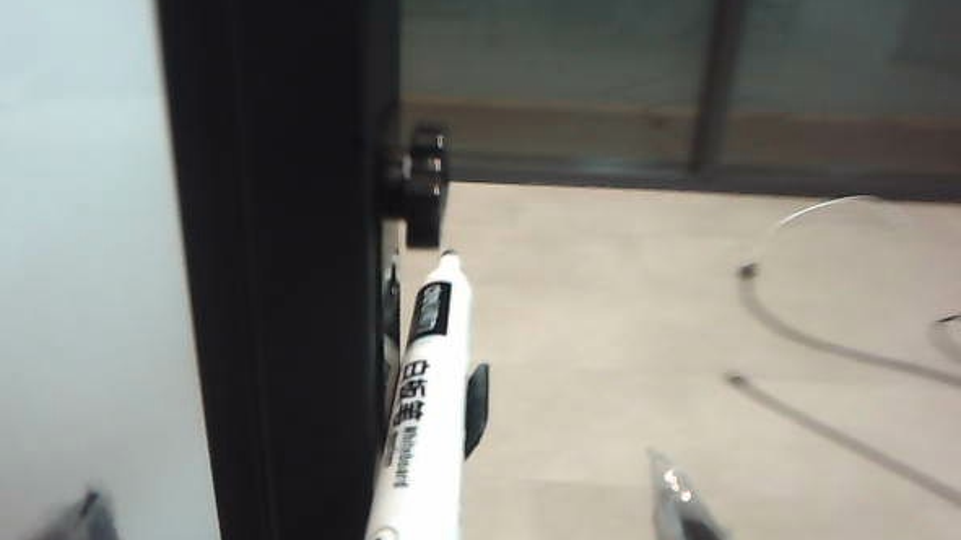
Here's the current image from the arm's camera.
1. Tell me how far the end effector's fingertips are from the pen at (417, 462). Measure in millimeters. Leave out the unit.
34
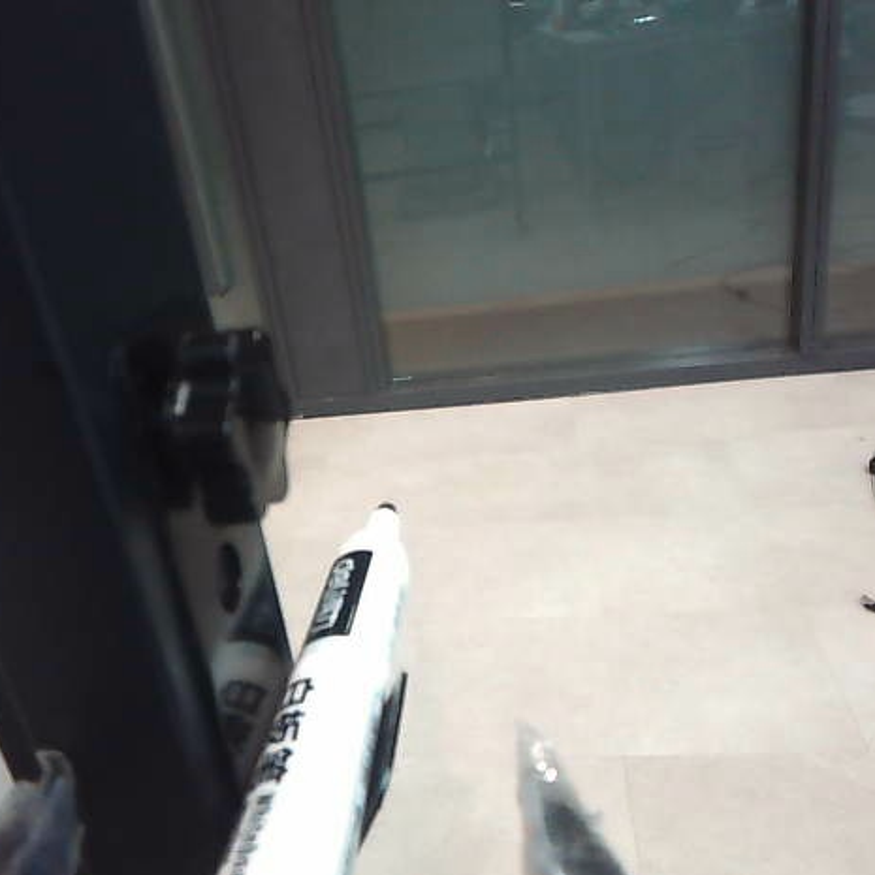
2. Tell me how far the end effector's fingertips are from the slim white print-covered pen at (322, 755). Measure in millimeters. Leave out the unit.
13
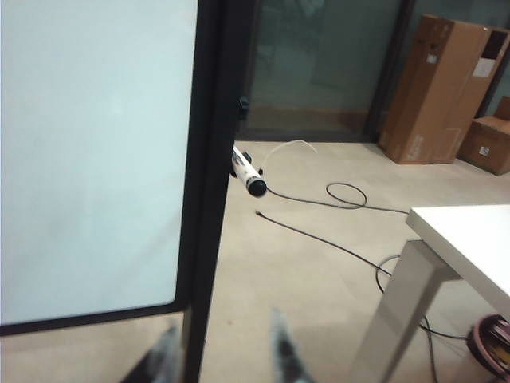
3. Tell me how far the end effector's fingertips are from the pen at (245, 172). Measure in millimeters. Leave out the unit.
204
